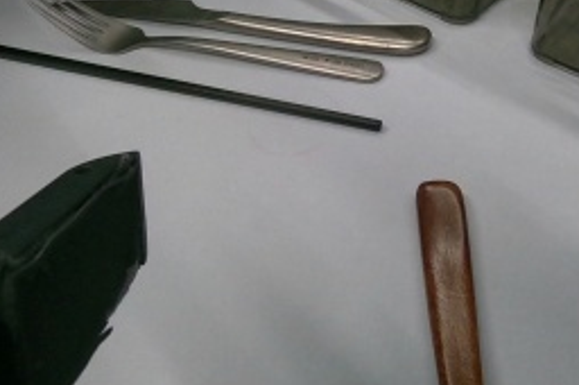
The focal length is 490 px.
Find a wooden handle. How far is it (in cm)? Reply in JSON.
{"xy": [444, 227], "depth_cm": 15.9}
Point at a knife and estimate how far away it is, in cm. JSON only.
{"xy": [367, 37], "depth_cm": 23.1}
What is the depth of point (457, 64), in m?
0.22
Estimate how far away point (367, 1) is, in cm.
25.8
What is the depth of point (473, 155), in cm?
18.3
